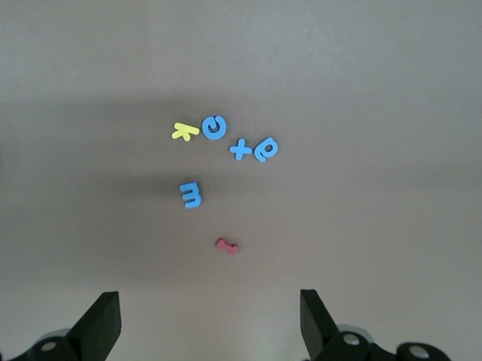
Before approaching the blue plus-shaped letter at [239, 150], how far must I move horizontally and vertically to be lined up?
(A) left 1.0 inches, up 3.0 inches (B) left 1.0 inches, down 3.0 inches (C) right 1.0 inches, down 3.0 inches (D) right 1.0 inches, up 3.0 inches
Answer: D
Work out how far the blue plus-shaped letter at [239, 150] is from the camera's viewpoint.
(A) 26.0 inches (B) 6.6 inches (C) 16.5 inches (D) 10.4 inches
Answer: C
